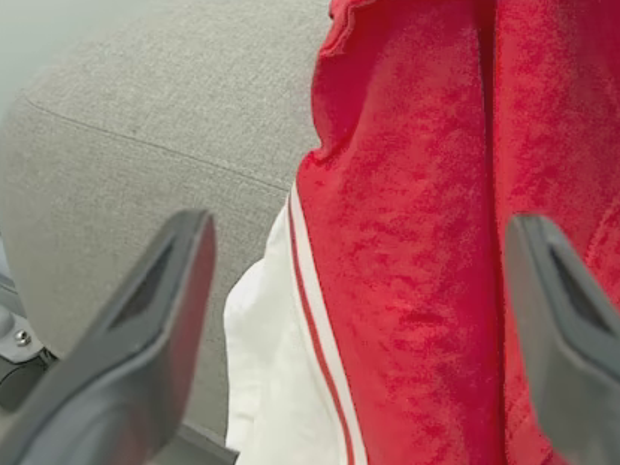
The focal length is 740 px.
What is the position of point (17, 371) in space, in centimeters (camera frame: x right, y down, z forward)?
(-27.0, 12.9, 69.6)

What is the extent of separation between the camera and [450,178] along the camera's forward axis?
0.696 ft

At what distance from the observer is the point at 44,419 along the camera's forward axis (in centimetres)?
7.5

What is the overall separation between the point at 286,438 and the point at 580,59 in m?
0.18

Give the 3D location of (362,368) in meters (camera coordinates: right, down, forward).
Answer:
(0.018, 0.044, 0.242)

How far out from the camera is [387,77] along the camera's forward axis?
20.9cm

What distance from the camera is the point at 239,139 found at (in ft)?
1.44

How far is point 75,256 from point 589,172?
0.39 meters

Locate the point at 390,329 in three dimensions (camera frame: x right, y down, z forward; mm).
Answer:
(26, 30, 231)

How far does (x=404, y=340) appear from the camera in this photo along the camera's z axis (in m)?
0.23

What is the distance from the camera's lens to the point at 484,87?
21.0cm

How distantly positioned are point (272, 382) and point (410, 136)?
0.13 meters

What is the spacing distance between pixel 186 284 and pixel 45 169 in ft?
1.47

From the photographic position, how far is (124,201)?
468 millimetres

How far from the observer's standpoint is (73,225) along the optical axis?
501 mm

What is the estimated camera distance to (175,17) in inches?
21.86

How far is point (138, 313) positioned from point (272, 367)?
0.21m
